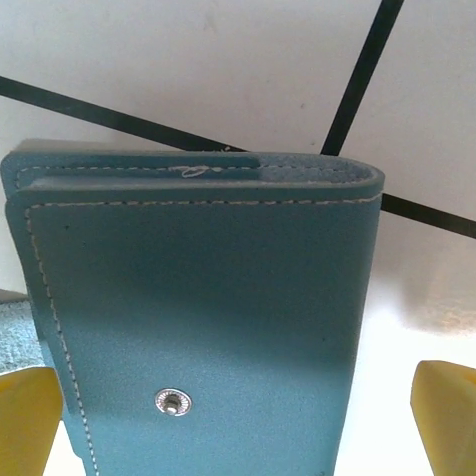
Question: Imagine a barrier running down the left edge of the frame. Which would be nearer to it sideways, the dark strip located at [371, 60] or the wallet?
Answer: The wallet

Question: If the dark strip were shoved sideways into the wallet, which side of the dark strip would take the hit, left or right, as the camera sees it?
Answer: Left

